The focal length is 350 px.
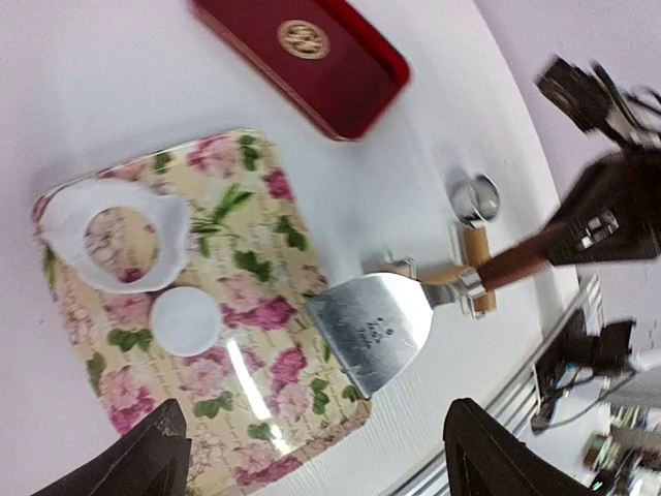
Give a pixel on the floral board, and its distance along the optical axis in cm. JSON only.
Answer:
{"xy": [258, 258], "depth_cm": 29.4}

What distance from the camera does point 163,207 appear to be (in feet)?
0.857

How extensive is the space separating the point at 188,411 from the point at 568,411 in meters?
0.674

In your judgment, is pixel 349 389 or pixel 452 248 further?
pixel 452 248

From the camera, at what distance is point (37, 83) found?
219 millimetres

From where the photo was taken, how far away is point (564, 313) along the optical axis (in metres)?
0.532

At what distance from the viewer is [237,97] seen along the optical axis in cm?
30.5

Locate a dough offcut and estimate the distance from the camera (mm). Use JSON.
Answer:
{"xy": [62, 222], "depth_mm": 216}

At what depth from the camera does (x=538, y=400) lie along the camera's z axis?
1.484 feet

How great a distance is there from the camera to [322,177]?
336 mm

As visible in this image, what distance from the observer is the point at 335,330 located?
234 millimetres

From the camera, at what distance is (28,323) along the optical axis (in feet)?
0.667

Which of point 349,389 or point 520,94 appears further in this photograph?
point 520,94

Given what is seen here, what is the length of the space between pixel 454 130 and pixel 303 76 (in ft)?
0.734

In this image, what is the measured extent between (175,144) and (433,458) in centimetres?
44.3

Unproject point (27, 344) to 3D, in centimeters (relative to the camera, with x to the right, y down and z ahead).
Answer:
(-23.0, 8.0, 20.0)

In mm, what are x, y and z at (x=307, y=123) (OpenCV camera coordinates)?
(-14, -117, 335)

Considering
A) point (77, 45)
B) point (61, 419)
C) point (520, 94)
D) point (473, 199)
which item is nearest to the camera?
point (61, 419)

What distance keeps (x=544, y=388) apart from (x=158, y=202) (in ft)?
1.935
